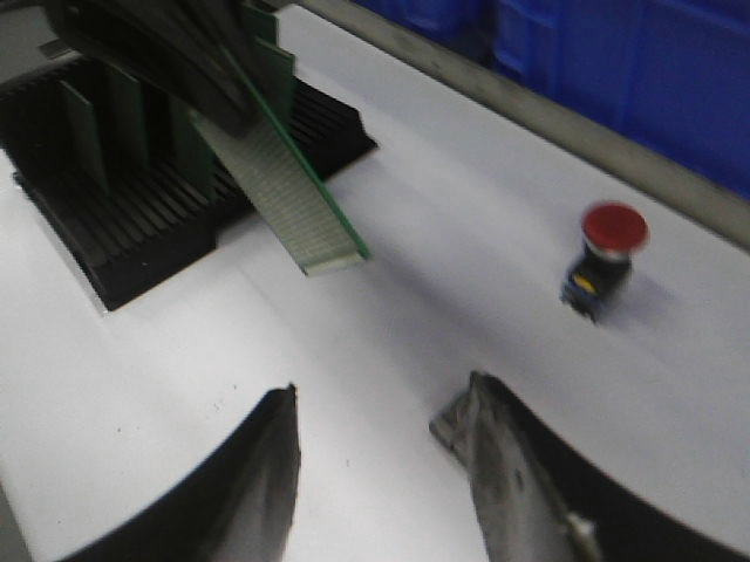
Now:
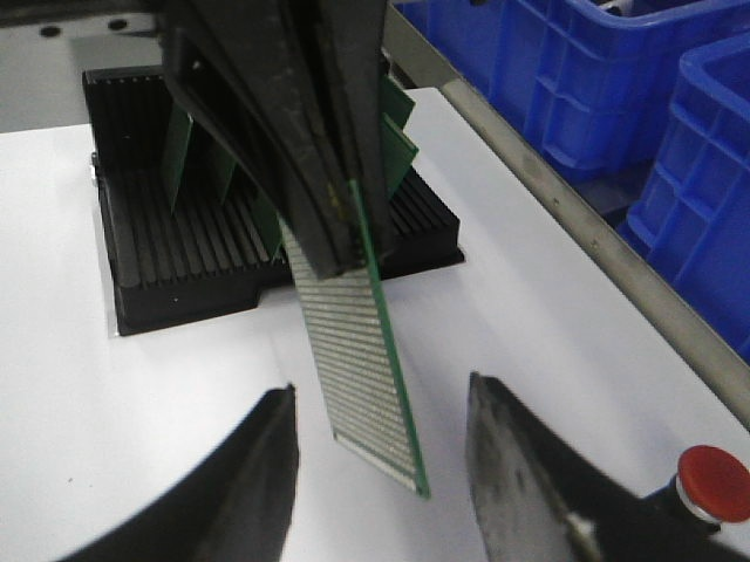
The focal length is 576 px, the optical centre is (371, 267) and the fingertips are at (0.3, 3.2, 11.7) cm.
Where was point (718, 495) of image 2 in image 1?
[618, 235]
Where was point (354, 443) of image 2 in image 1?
[318, 263]
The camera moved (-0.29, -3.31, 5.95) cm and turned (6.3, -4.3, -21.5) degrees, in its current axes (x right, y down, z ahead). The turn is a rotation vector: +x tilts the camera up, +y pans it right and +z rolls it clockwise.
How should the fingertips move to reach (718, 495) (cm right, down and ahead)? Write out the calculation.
In image 1: (618, 235)
Lens distortion: small
Without the rotation = (618, 235) rotated by (-6.3, 4.3, 21.5) degrees = (655, 402)
Disparity in y = 402 − 495 = -93 px
Pixels from centre = 402 − 267 = 135 px
Depth = (focal length × move down − pixels from centre × move ahead) ÷ disparity = (576 × (-3.31) − 135 × 5.95) ÷ (-93) = (-1906.56 − 803.25) ÷ (-93) = -2709.81 ÷ (-93) = 29.1 cm
Right of the camera ≈ 17.4 cm
Down from the camera ≈ 11.4 cm
Offset = (right, down, depth) − fingertips = (17.4, 11.4, 29.1) − (0.3, 3.2, 11.7) = (17.1, 8.2, 17.4) cm
Between the fingers? no
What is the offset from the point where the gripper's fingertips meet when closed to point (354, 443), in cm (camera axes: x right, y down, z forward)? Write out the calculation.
In image 1: (318, 263)
Lens distortion: small
Without the rotation = (318, 263) rotated by (-6.3, 4.3, 21.5) degrees = (354, 314)
Disparity in y = 314 − 443 = -129 px
Pixels from centre = 314 − 267 = 47 px
Depth = (focal length × move down − pixels from centre × move ahead) ÷ disparity = (576 × (-3.31) − 47 × 5.95) ÷ (-129) = (-1906.56 − 279.65) ÷ (-129) = -2186.21 ÷ (-129) = 16.9 cm
Right of the camera = (x − centre x) × depth ÷ focal length = (354 − 371) × 16.9 ÷ 576 = -0.5 cm
Down from the camera = (y − centre y) × depth ÷ focal length = (443 − 267) × 16.9 ÷ 576 = 5.2 cm
Offset = (right, down, depth) − fingertips = (-0.5, 5.2, 16.9) − (0.3, 3.2, 11.7) = (-0.8, 2.0, 5.2) cm
Between the fingers? no
